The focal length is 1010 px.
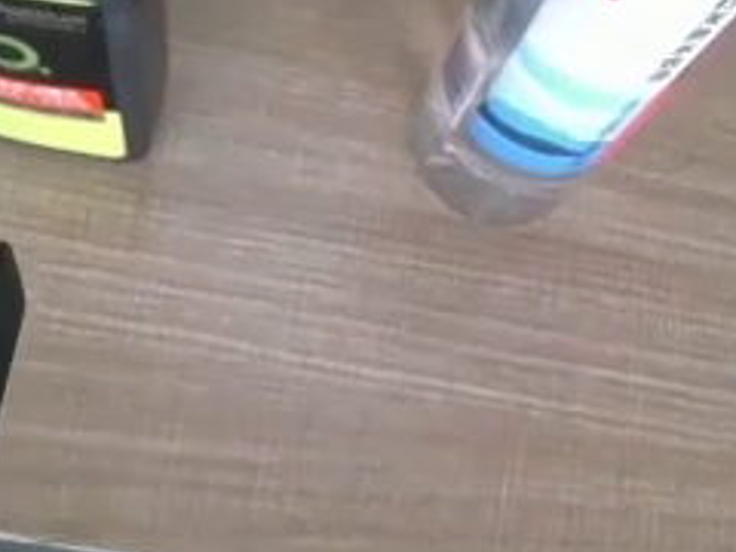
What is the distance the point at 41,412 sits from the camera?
29.5 centimetres

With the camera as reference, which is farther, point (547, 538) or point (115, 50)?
point (547, 538)

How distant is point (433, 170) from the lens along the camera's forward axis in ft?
1.055

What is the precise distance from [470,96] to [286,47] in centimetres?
8.9

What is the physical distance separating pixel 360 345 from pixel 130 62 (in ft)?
0.379

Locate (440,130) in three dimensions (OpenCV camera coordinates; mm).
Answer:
(22, -44, 303)

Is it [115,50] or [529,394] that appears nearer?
[115,50]

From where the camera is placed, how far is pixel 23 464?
0.950 ft

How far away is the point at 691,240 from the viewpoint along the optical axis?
35.0 cm

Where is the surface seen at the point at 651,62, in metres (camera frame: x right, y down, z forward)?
(0.063, -0.047, 0.225)

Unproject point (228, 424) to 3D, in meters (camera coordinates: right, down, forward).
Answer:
(-0.043, 0.046, 0.304)

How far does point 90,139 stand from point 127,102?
29 mm

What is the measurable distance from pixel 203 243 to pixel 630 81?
0.144m

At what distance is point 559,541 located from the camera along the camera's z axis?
12.38 inches

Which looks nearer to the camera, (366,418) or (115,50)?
(115,50)

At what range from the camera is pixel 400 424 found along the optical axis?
1.032 ft

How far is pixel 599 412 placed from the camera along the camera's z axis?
328mm

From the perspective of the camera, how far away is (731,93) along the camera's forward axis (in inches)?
14.46

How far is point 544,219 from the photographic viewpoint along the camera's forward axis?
0.342 meters

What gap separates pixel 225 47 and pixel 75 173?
0.217 feet
